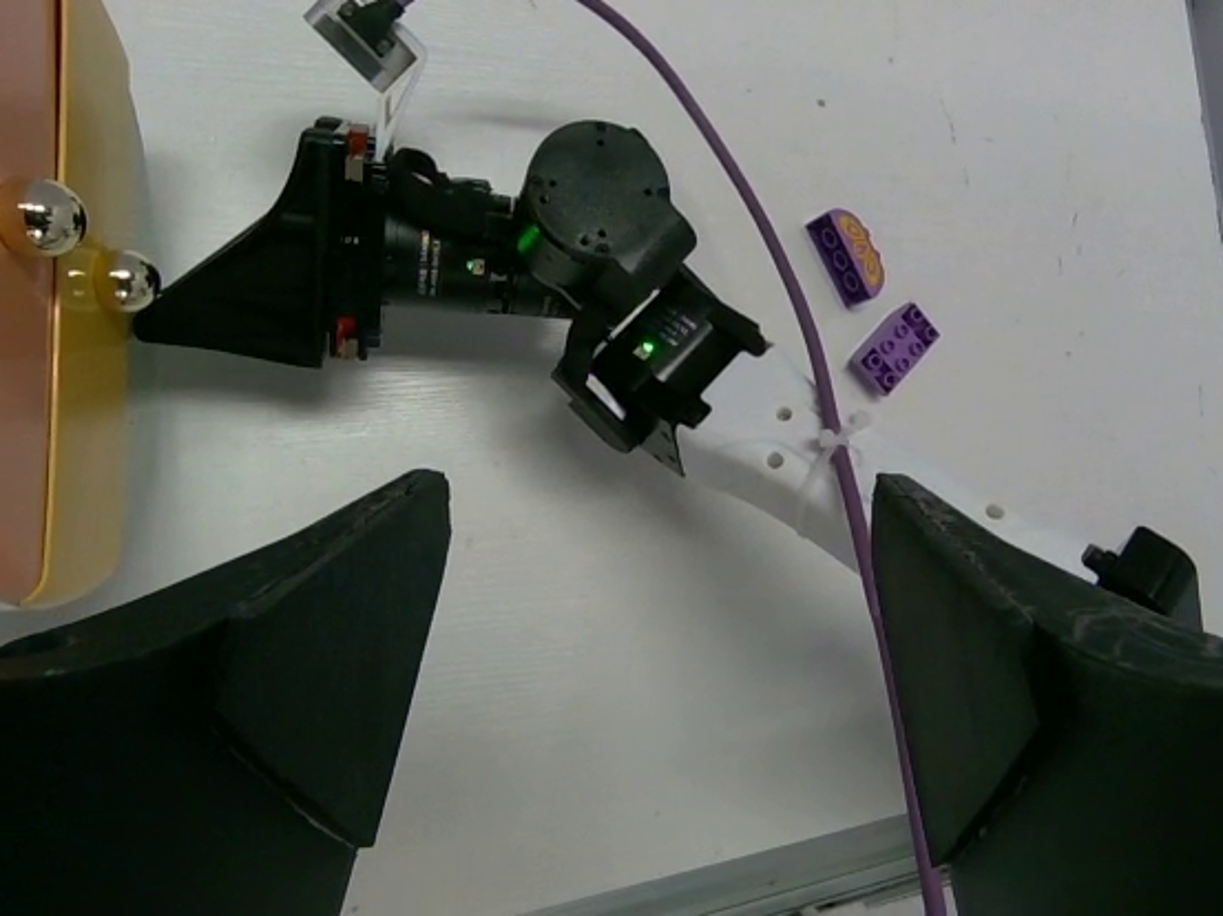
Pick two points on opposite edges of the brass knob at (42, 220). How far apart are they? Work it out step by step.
Real size ≈ 2.1 cm
Opposite edges: (42, 180), (42, 255)
Size in pixels = 255 − 180 = 75 px
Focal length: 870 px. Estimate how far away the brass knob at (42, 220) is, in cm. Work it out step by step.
Depth = focal length × real size / size in pixels = 870 × 2.1 / 75 = 24.4 cm
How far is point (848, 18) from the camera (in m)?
0.62
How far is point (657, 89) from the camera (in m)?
0.56
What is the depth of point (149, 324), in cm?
37.4
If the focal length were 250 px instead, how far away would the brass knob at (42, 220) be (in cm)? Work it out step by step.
Depth = focal length × real size / size in pixels = 250 × 2.1 / 75 = 7.0 cm
